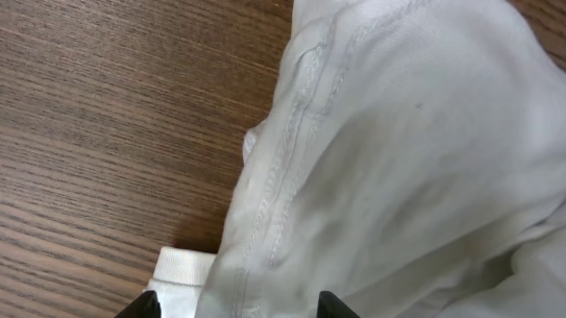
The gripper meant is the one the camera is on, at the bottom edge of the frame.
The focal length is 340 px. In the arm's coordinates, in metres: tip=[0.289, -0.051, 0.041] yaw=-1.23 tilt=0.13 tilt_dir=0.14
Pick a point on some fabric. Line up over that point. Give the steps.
Fabric: at (401, 212)
Going straight down, the gripper lands at: (236, 243)
Offset right in the image: about 0.067 m
Offset up in the image: about 0.010 m
Image right, in the arm's axes = (cos(yaw), sin(yaw)) = (cos(-1.23), sin(-1.23)) = (0.334, -0.942)
Image up, in the arm's axes = (-sin(yaw), cos(yaw)) = (0.942, 0.334)
Move = offset right * image right + offset up * image up = 0.067 * (0.334, -0.942) + 0.010 * (0.942, 0.334) = (0.032, -0.060) m
New position = tip + move = (0.289, -0.051) + (0.032, -0.060) = (0.321, -0.111) m
Distance to move = sqrt(0.032^2 + (-0.060)^2) = 0.068 m
Lined up before moving (within 0.02 m)? 0.068 >= 0.02, so no
